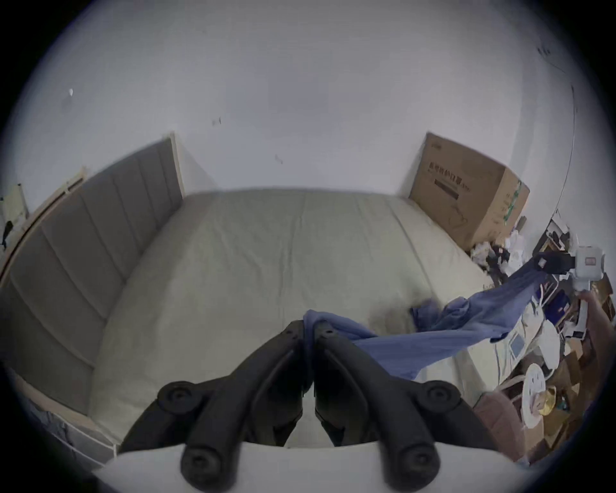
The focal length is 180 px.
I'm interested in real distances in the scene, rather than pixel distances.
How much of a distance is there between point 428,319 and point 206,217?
0.919 m

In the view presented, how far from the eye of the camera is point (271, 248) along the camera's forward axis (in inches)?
24.06

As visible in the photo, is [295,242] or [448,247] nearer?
[295,242]

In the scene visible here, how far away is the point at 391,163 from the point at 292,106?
0.692 meters

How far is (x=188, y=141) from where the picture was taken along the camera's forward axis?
2.420 ft

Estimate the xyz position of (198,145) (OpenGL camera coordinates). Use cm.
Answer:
(-58.9, 54.8, -76.8)

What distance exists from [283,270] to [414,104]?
46.57 inches

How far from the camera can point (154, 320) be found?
352mm

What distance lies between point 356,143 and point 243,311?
0.992 metres

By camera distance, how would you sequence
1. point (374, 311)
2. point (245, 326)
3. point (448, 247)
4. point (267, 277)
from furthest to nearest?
1. point (448, 247)
2. point (267, 277)
3. point (374, 311)
4. point (245, 326)

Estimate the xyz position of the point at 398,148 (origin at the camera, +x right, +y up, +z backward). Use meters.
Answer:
(0.565, 0.617, -0.941)

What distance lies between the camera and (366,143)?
908 millimetres

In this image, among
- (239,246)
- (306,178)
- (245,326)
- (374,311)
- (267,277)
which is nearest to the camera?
(245,326)

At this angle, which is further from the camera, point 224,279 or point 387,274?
point 387,274

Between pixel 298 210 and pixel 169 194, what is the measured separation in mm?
665

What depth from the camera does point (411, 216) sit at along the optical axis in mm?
920

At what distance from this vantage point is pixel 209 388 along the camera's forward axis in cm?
4.9

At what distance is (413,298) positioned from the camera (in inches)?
19.30

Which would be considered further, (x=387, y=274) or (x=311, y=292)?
(x=387, y=274)

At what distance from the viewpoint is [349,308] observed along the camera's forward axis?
457 mm

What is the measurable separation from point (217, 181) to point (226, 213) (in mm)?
316

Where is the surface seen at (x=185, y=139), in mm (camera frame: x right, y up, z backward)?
(-661, 582, -724)

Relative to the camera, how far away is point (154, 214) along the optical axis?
606 mm
